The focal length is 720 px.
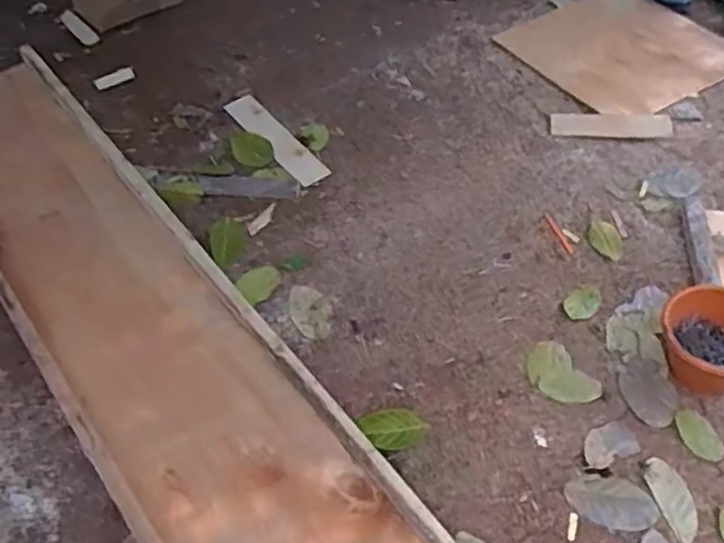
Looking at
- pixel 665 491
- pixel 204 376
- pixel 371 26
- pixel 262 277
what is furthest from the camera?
pixel 371 26

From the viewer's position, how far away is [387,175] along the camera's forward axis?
6.854 feet

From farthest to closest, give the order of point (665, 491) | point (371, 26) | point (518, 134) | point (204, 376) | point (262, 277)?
point (371, 26), point (518, 134), point (262, 277), point (204, 376), point (665, 491)

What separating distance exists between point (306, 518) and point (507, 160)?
1207mm

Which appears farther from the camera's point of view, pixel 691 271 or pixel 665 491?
pixel 691 271

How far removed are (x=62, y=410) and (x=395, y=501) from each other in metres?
0.789

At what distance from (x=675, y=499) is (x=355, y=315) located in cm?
82.1

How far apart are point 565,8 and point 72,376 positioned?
82.33 inches

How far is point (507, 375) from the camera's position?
1694 mm

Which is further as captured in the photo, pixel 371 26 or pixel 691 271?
pixel 371 26

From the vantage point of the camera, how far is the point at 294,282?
1.842 metres

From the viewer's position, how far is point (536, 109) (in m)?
2.277

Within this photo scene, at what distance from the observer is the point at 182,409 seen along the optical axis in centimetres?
161.6

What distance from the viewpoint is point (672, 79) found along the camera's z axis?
2380mm

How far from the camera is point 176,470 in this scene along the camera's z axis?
154.1 centimetres

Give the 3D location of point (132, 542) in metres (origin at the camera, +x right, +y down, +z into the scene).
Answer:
(-0.469, 0.553, 1.471)

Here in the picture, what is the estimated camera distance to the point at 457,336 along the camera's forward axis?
1.782 meters

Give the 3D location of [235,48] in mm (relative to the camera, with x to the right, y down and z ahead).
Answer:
(-422, -744, 2410)

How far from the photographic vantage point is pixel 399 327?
1792mm

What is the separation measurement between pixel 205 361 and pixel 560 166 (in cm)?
117.7

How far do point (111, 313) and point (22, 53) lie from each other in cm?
121.8

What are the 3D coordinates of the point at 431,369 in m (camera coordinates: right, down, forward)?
(0.165, 0.234, 1.713)

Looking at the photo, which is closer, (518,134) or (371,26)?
(518,134)
